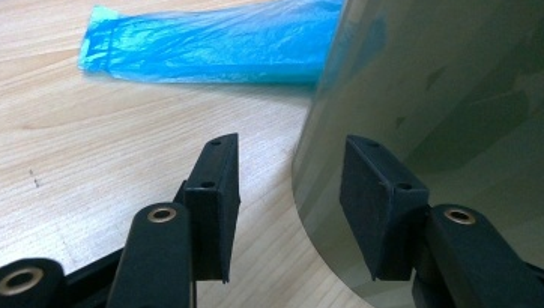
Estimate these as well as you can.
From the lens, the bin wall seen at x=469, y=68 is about 8.8 centimetres away.
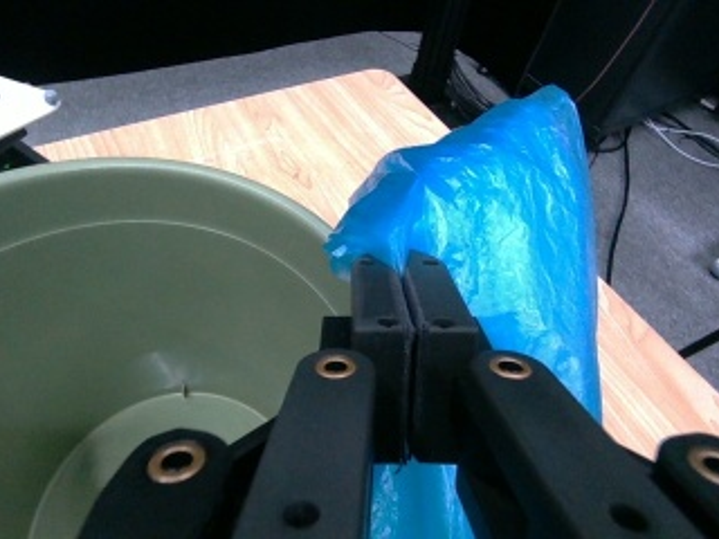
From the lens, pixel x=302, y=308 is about 24.2 centimetres away.
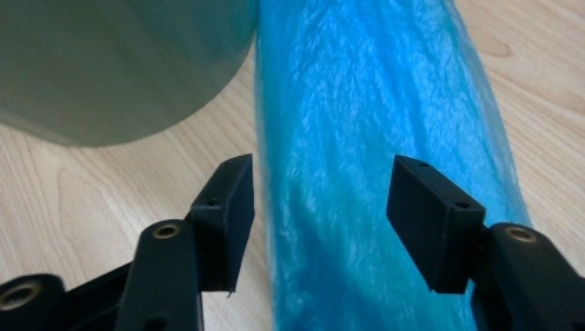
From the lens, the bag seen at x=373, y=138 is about 14.3 centimetres away.
